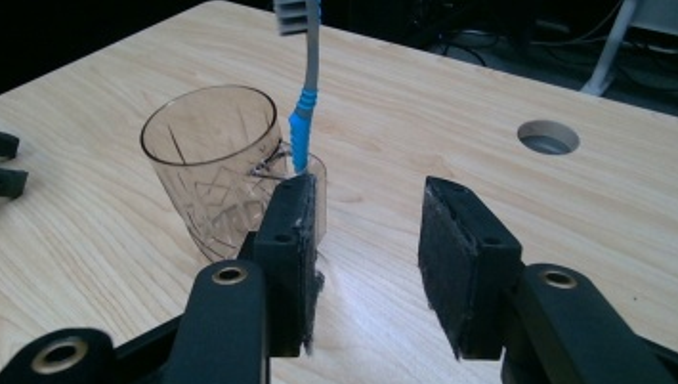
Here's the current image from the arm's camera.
How far away does point x=646, y=113 sit from the point where this was shot? In cm, please. Digits only.
=> 37.5
How far into the scene is point x=535, y=188, counting from the camera? In cm, please. Digits only.
=> 31.8
depth of point x=440, y=232
In cm, please. Digits only.
=> 8.9
From the camera's point of view, is point x=354, y=140 or point x=197, y=146 farther away?
=> point x=354, y=140
